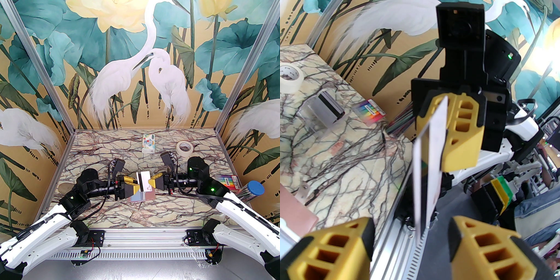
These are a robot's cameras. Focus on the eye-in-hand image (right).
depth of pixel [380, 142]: 600 millimetres.
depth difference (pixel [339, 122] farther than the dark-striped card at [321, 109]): 78 millimetres.
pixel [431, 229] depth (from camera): 495 millimetres.
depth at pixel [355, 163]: 463 millimetres.
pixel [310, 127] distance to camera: 415 millimetres.
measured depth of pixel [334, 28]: 635 millimetres.
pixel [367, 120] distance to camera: 617 millimetres.
